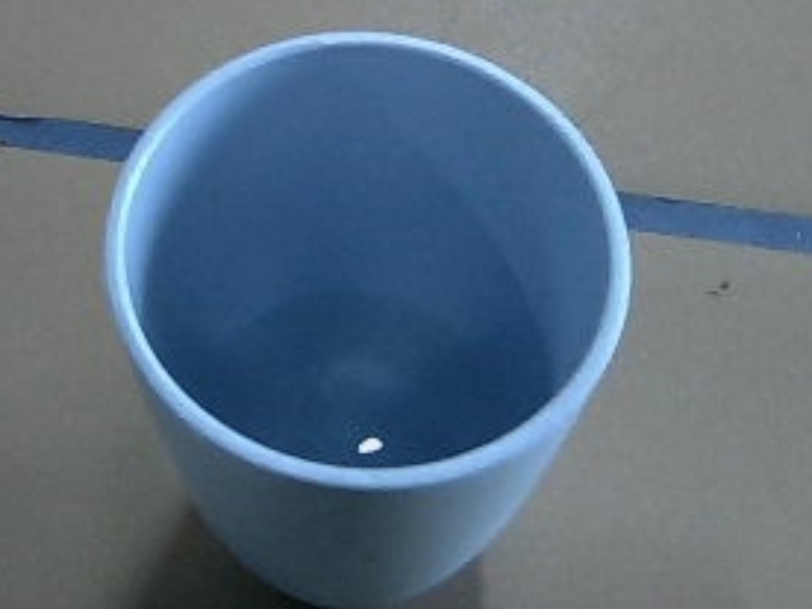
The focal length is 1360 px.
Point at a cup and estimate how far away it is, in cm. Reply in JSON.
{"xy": [372, 245], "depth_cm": 27.0}
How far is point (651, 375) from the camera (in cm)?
30.6
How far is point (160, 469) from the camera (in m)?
0.30
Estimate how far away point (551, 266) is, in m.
0.23
